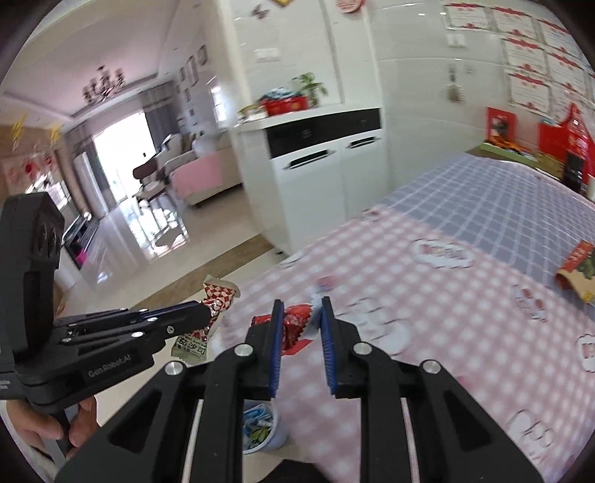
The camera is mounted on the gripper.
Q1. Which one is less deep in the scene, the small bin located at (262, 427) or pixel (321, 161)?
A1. Closer: the small bin located at (262, 427)

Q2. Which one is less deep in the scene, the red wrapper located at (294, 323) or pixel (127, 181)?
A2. Closer: the red wrapper located at (294, 323)

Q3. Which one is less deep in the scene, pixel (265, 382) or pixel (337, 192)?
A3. Closer: pixel (265, 382)

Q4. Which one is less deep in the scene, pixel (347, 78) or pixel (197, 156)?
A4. Closer: pixel (347, 78)

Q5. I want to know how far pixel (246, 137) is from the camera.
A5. It's roughly 1.040 m from the lens.

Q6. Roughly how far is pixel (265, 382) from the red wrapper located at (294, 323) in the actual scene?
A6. Roughly 0.047 m.

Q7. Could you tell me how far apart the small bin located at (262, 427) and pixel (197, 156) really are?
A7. It comes to 3.667 m.

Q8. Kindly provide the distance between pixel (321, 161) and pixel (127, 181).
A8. Just about 5.041 m.

